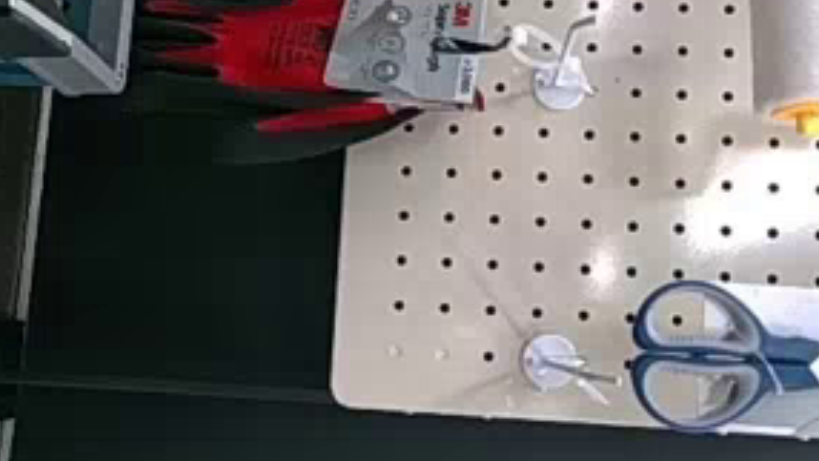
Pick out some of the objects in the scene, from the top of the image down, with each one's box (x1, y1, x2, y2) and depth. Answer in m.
1. white hook: [510, 17, 596, 112], 0.396 m
2. white hook: [521, 335, 621, 407], 0.382 m

